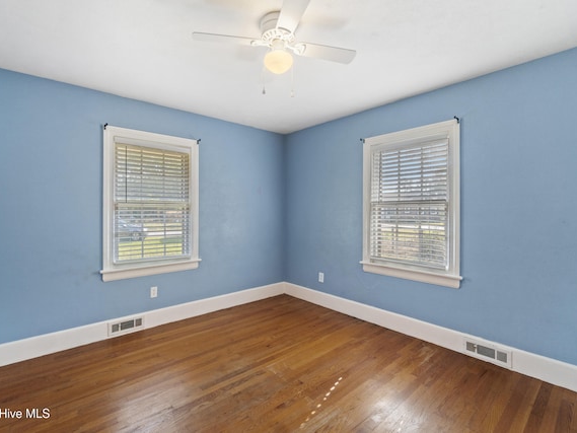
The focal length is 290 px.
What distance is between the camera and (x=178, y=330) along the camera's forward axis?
3.15 m

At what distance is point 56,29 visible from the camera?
1.90 metres

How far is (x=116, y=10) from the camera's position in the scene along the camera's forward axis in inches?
68.1

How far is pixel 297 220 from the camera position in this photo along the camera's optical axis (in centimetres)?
440

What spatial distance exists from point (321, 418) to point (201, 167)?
2.92m

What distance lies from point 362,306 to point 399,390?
4.52 ft

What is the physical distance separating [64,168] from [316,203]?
290cm

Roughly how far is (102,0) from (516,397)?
146 inches

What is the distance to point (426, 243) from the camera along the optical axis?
9.75ft

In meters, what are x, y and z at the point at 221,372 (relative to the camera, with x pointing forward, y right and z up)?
(2.33, -0.55, -1.27)

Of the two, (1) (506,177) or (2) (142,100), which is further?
(2) (142,100)

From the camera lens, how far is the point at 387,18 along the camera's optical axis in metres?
1.83

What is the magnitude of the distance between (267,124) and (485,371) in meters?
3.60

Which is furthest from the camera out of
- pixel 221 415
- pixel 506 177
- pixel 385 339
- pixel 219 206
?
pixel 219 206

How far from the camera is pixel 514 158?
241 cm

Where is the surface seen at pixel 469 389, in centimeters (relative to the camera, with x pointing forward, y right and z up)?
(214, 132, -127)

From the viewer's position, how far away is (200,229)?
12.0 ft

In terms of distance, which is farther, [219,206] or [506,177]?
[219,206]

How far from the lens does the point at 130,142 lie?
3069mm

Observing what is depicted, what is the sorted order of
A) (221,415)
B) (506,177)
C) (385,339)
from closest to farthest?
1. (221,415)
2. (506,177)
3. (385,339)

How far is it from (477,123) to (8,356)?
4539 millimetres

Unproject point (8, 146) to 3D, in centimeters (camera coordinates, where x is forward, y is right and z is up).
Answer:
(241, -238, 60)

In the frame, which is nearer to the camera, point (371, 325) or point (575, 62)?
point (575, 62)
